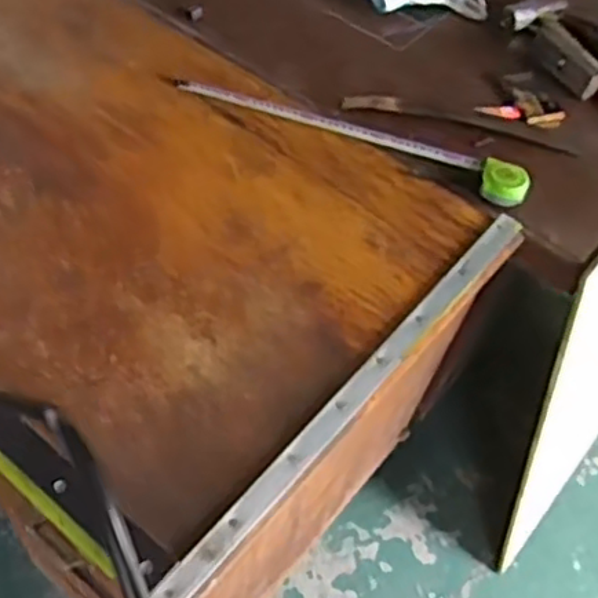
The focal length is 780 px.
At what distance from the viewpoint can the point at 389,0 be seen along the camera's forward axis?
1272 mm

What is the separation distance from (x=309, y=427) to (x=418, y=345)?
0.165m

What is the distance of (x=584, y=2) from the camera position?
1435 millimetres

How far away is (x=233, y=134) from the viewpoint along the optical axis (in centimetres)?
107.0

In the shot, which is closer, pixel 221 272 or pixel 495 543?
pixel 221 272

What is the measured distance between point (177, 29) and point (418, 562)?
3.457 ft

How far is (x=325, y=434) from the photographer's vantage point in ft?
2.658

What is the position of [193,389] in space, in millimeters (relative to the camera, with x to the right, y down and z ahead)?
(-115, 98, 834)

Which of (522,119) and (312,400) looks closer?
(312,400)

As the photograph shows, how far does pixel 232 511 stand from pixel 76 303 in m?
0.310

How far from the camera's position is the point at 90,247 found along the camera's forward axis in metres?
0.936

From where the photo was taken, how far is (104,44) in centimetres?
115.0

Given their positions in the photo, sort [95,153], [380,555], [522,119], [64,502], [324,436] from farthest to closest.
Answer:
[380,555] → [522,119] → [95,153] → [324,436] → [64,502]

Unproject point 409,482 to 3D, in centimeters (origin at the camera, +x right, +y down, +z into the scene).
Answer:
(22.1, 37.3, 159.0)

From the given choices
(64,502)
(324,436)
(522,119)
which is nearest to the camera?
(64,502)

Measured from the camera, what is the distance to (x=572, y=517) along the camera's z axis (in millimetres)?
1592

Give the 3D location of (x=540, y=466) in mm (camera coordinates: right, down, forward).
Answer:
(631, 445, 2116)

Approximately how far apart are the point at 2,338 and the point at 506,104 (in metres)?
0.755

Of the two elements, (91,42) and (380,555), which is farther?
(380,555)

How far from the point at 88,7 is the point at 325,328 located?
2.193ft

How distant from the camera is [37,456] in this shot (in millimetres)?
757

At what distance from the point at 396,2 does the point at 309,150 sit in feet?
1.223

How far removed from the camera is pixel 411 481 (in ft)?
5.219
